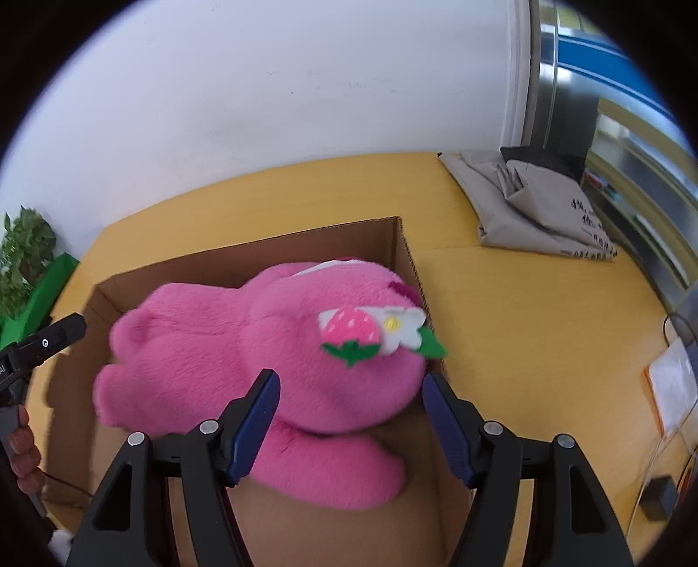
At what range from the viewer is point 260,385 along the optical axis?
10.0 centimetres

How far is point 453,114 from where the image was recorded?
53.2cm

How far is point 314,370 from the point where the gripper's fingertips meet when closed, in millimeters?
28

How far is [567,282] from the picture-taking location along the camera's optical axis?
11.92 inches

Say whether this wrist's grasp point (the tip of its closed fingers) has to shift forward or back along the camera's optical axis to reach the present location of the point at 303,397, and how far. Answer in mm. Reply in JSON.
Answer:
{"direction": "forward", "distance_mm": 22}

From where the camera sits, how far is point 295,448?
6.45 inches

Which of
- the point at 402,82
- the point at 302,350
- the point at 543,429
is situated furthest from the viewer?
the point at 402,82

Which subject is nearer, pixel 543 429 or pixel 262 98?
pixel 543 429

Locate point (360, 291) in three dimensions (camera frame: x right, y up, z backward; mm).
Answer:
(6, 6, -160)

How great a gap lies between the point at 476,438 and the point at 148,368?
0.671 feet

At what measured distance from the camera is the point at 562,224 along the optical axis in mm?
332

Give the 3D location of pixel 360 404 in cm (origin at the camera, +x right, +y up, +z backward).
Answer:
(0.5, -6.2, -15.3)

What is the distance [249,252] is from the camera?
268 millimetres

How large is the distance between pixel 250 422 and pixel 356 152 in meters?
0.683

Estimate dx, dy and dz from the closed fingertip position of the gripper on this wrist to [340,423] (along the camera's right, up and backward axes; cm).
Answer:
(-0.8, -4.2, -3.1)

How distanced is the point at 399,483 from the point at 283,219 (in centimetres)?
43.3

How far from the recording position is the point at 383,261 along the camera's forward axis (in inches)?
11.45

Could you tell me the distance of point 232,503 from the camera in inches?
6.65

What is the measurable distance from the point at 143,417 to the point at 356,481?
173mm

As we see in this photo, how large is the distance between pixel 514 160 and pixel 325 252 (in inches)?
20.17

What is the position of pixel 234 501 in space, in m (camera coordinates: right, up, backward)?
(-0.103, -0.176, -0.171)

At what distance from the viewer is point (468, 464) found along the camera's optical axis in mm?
62

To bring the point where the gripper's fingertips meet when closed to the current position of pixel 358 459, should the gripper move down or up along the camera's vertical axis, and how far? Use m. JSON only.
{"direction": "down", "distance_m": 0.074}

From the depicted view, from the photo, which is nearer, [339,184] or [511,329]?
[511,329]

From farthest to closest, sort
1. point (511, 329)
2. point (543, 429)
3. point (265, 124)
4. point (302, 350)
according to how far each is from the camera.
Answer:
point (265, 124) → point (511, 329) → point (543, 429) → point (302, 350)

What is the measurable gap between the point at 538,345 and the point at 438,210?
0.283 meters

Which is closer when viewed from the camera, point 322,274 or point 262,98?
point 322,274
